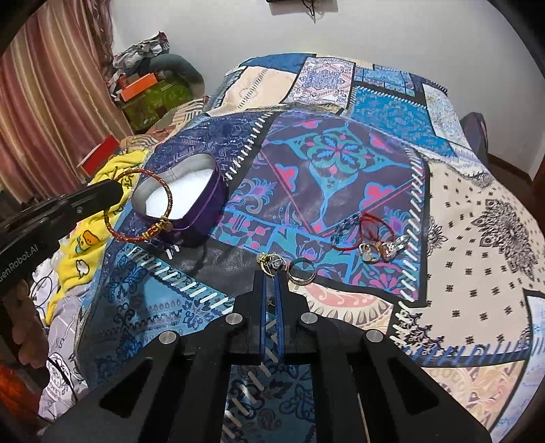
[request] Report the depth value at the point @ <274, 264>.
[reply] about 16 cm
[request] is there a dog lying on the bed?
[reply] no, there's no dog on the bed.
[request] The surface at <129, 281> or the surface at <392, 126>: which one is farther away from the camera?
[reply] the surface at <392, 126>
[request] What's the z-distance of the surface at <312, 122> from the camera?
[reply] about 24 cm
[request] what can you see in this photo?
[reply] patterned bedspread, purple bowl, bracelets, rings, black gripper, striped curtain, yellow cloth
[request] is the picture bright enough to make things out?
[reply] yes, it's well lit and easy to see.
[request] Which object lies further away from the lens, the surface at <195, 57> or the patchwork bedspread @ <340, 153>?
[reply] the surface at <195, 57>
